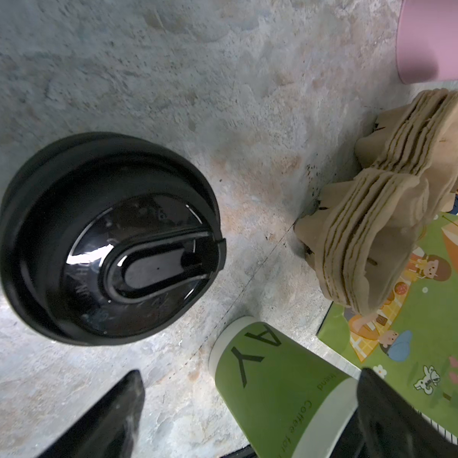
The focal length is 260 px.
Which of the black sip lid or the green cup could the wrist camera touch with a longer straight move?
the green cup

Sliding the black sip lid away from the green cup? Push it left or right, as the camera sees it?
left

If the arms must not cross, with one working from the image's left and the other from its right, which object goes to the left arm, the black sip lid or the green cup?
the black sip lid

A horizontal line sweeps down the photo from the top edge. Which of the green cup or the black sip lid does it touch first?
the black sip lid

